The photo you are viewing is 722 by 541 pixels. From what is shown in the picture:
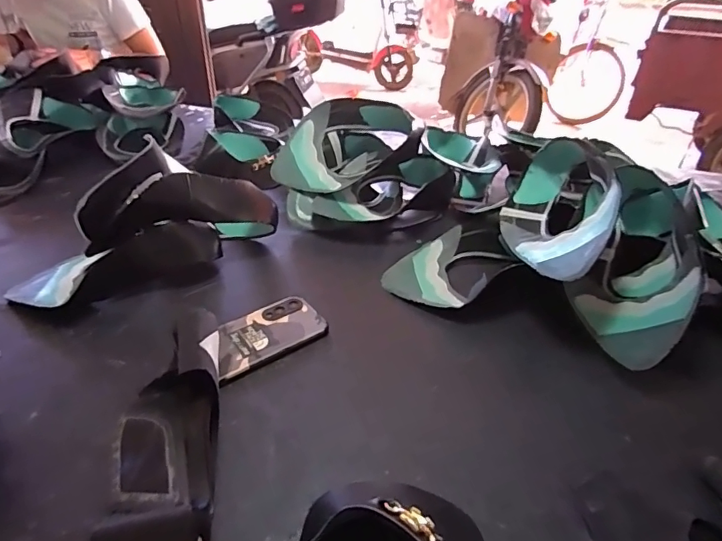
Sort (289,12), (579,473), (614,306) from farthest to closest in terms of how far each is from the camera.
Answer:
(289,12), (614,306), (579,473)

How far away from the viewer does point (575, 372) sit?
550 millimetres

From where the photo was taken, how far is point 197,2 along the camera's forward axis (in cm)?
214.3

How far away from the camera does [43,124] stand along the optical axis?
96.5 centimetres

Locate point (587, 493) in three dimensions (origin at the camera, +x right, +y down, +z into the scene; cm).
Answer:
(19.5, 19.2, 41.6)

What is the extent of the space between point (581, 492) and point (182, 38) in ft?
7.93

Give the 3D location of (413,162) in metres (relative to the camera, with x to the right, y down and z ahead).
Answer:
(0.092, -0.190, 0.847)

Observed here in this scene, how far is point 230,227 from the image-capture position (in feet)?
2.38

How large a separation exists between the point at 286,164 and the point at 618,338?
1.794ft

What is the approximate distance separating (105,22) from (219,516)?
1.51m

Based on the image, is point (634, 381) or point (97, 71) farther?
point (97, 71)

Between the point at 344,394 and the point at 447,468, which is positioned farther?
the point at 344,394

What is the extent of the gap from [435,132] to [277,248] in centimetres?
44.8

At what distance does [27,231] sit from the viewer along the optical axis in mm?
749

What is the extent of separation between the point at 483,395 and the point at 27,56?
1453mm

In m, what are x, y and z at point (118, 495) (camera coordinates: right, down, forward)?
(-0.198, 0.184, 0.395)

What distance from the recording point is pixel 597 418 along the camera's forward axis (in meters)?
0.50

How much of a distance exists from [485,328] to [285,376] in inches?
9.91

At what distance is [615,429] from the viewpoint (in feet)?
1.60

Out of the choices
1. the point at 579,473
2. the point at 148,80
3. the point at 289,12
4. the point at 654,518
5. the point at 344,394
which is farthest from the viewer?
the point at 289,12

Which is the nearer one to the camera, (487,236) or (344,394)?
(344,394)

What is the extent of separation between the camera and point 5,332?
1.830 feet

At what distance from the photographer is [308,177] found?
0.78 m
